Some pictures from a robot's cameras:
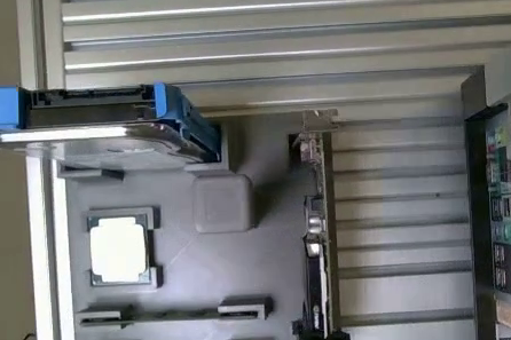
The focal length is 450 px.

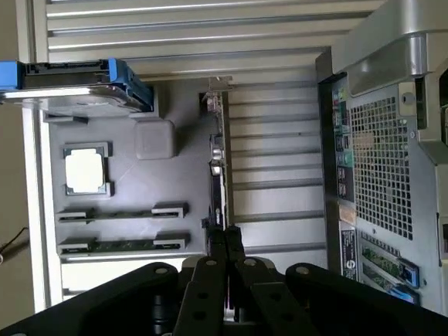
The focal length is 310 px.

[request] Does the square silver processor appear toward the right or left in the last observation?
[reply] Left.
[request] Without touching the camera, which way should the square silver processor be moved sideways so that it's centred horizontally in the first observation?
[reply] Right.
